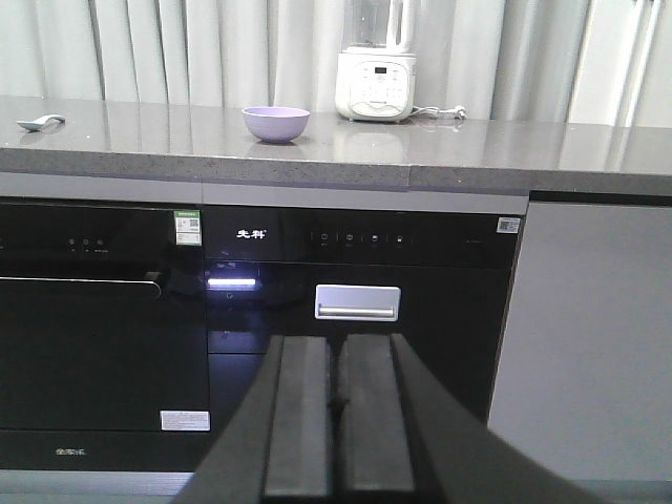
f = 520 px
The black appliance located at (96, 327) is at a depth of 100.6cm.
From the look of it, the surface at (48, 153) is 89.1cm from the camera.
Comparing the surface at (203, 22) with the surface at (582, 405), the object at greater depth is the surface at (203, 22).
The surface at (268, 42) appears at a camera distance of 145.3cm.
The distance from the surface at (582, 405) to the black appliance located at (96, 327) is 99.8cm.
Checking the surface at (314, 134) against the surface at (401, 253), the farther from the camera turns out to be the surface at (314, 134).
The surface at (631, 85) has a depth from the camera of 149.1cm.
